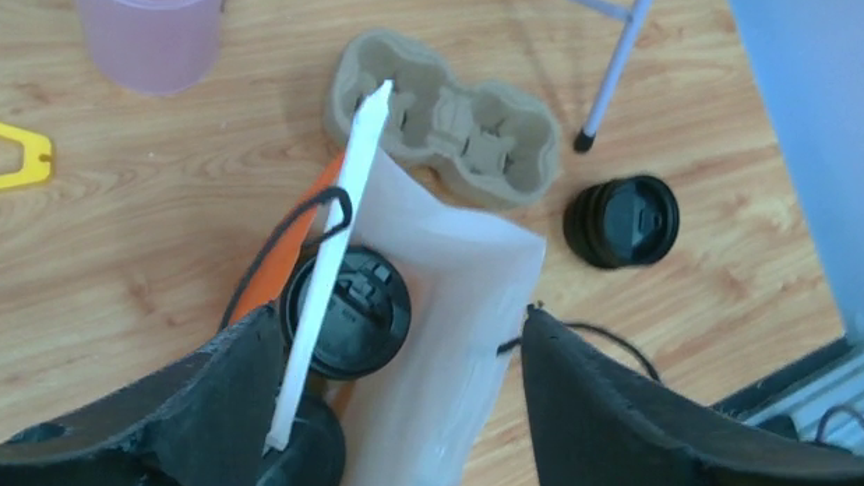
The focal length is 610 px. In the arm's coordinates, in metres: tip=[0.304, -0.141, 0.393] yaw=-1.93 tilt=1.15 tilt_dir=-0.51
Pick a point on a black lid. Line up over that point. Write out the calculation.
Black lid: pixel (302, 471)
Spot straight below the gripper: (249, 369)
Offset right in the picture ≈ 0.025 m
Offset up in the picture ≈ -0.066 m
Picture right, in the arm's axes = (cos(yaw), sin(yaw)) = (cos(-1.93), sin(-1.93)) = (-0.352, -0.936)
Picture up, in the arm's axes = (-sin(yaw), cos(yaw)) = (0.936, -0.352)
Move = offset right * picture right + offset up * picture up = 0.025 * (-0.352, -0.936) + (-0.066) * (0.936, -0.352) = (-0.071, 0.000) m
Goal = tip + move = (0.304, -0.141) + (-0.071, 0.000) = (0.233, -0.141) m
Distance to move = sqrt((-0.071)^2 + 0.000^2) = 0.071 m
Lined up before moving (within 0.02 m)? 0.071 >= 0.02, so no
